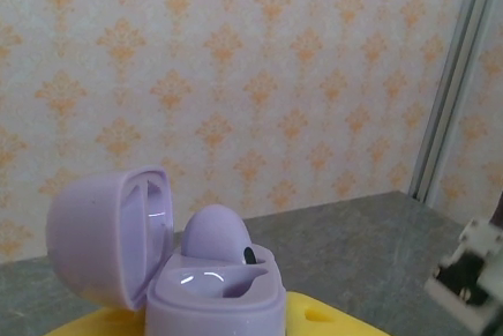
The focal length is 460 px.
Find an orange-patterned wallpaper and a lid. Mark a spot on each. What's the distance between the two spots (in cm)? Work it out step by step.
Orange-patterned wallpaper: at (241, 31), depth ≈ 62.3 cm
Lid: at (110, 221), depth ≈ 6.0 cm
Offset across the image ≈ 18.4 cm
Depth offset = 62.3 − 6.0 = 56.3 cm
Straight-line distance = √(offset across the image² + depth offset²) = √(18.4² + 56.3²) = 59.2 cm
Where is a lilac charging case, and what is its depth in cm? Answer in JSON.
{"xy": [215, 307], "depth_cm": 5.9}
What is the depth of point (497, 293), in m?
0.219
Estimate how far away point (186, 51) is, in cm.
59.7
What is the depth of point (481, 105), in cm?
81.7
